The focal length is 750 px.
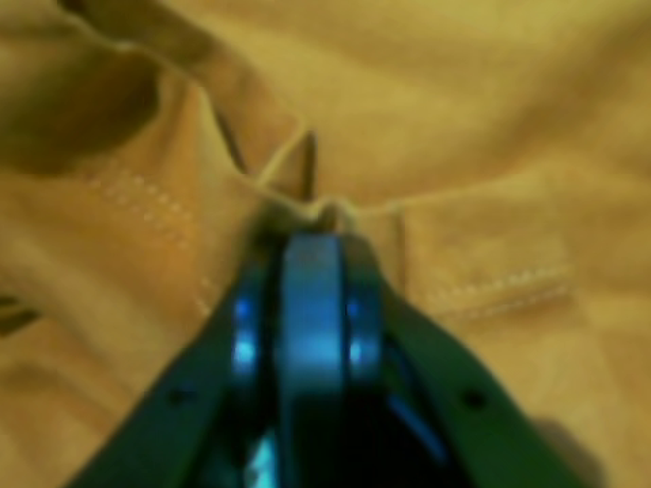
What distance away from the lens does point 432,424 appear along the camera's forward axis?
81mm

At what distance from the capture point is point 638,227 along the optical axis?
0.130m

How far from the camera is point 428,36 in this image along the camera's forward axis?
0.452 ft

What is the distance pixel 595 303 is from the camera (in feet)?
0.419

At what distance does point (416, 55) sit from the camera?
0.451 feet

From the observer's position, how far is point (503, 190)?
13.1 cm
